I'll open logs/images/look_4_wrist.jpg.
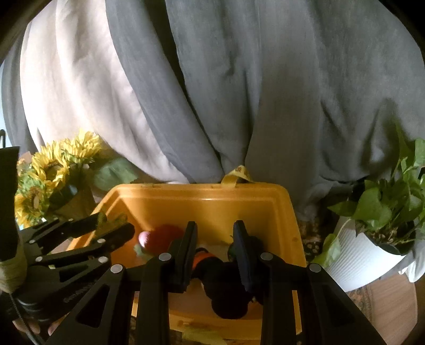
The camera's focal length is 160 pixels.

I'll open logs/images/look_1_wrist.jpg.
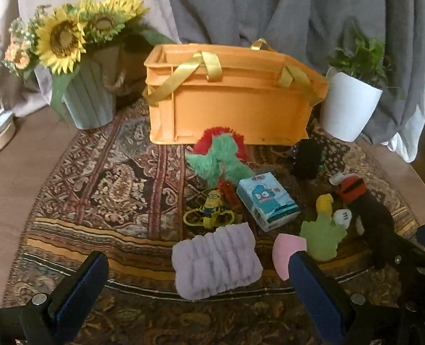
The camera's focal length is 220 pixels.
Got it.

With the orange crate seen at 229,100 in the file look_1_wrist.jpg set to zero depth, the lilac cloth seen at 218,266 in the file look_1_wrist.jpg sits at -15.0 centimetres.
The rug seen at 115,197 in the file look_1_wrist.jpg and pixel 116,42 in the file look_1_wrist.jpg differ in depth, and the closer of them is the rug seen at 115,197 in the file look_1_wrist.jpg.
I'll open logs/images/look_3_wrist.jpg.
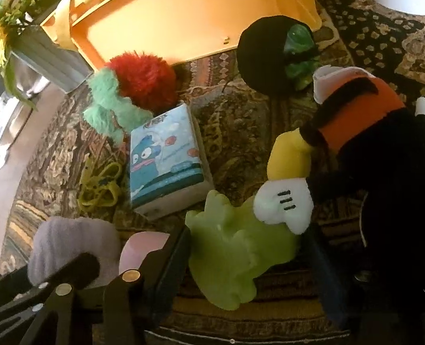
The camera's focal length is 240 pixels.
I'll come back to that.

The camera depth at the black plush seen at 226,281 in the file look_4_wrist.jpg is 15.3 centimetres.
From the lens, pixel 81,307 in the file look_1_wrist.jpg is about 6.7 centimetres away.
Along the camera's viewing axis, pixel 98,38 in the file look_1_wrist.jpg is 24.2 centimetres out.
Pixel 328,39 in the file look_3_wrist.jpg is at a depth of 19.5 centimetres.
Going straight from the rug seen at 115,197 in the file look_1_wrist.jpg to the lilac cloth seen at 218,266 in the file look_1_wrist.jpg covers 17.2 centimetres.
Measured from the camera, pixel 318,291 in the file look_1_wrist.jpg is 7.6 centimetres away.
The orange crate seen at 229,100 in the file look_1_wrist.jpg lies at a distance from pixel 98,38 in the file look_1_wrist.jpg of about 21.9 centimetres.
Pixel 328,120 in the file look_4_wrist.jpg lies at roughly 22.5 centimetres from the camera.
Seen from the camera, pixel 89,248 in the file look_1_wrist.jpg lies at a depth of 21.5 centimetres.
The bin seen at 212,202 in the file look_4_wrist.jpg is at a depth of 23.9 centimetres.
